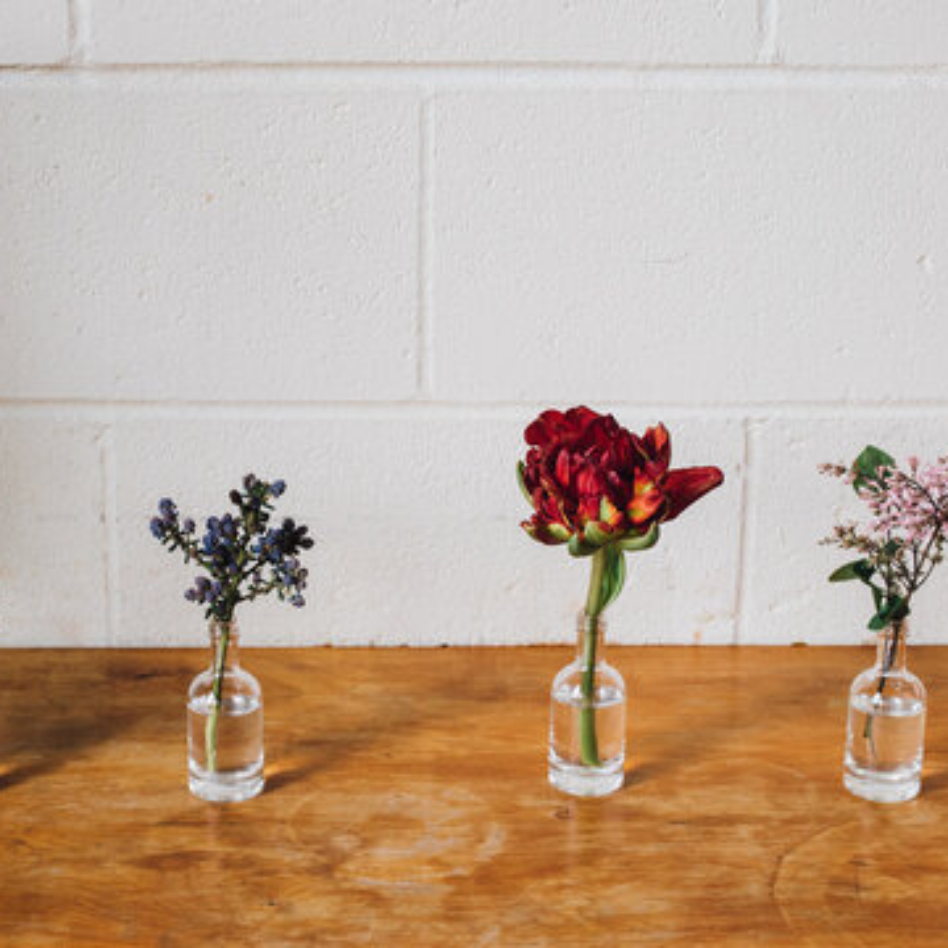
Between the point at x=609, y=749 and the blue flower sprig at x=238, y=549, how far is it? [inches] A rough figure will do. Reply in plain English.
It's about 9 inches.
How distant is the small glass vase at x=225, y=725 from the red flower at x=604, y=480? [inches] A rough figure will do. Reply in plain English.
It's about 10 inches.
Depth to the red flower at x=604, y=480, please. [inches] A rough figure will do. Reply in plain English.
About 42 inches.
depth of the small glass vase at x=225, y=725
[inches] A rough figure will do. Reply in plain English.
That's 44 inches.
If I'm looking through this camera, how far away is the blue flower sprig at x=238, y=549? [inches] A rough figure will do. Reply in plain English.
I'd estimate 43 inches.
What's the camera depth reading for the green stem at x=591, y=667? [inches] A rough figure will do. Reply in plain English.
About 45 inches from the camera.
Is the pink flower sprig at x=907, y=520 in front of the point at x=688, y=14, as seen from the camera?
Yes
